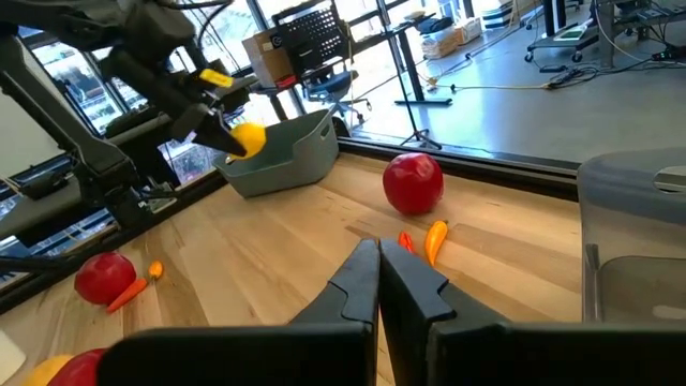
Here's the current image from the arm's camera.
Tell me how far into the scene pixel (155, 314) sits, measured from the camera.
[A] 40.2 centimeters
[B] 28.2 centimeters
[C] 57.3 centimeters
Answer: A
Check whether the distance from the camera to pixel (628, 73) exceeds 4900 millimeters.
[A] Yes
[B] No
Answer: B
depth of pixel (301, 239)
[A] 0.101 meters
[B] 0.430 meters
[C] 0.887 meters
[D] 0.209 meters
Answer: B
